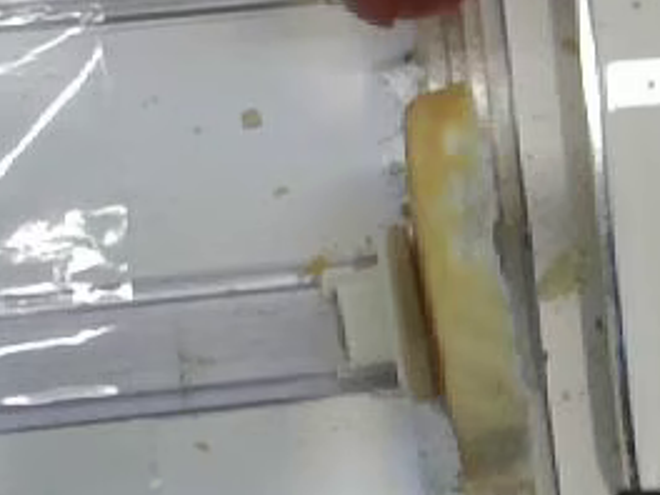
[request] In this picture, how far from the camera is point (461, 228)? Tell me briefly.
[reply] The z-distance from the camera to point (461, 228) is 22.4 centimeters.
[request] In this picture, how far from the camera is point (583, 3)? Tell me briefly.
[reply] The z-distance from the camera to point (583, 3) is 31.3 centimeters.
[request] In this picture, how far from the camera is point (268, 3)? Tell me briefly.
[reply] The z-distance from the camera to point (268, 3) is 31.5 centimeters.
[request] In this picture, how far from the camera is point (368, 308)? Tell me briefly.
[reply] The z-distance from the camera to point (368, 308) is 26.5 centimeters.
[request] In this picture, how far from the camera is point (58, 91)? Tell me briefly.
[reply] The z-distance from the camera to point (58, 91) is 30.9 centimeters.
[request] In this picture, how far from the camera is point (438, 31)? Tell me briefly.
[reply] The z-distance from the camera to point (438, 31) is 31.7 centimeters.
